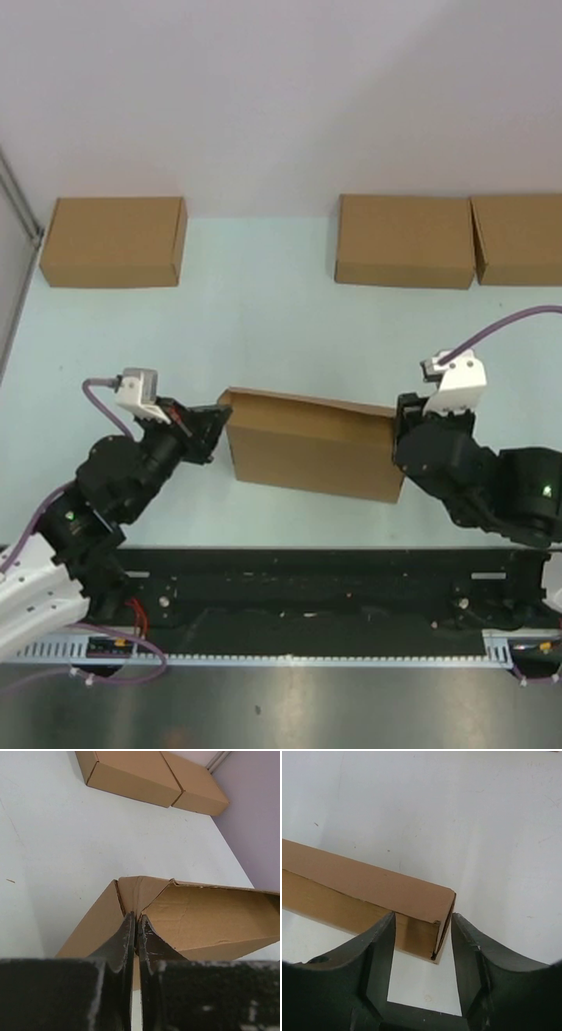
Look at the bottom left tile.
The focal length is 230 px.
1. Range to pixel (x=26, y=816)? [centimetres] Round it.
38 cm
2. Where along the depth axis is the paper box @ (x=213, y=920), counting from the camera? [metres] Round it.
0.23 m
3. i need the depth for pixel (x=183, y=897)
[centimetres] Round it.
23 cm
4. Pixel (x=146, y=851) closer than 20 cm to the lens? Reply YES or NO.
NO
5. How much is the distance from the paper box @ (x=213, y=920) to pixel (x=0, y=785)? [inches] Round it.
16 in
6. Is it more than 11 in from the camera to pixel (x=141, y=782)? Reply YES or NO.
YES
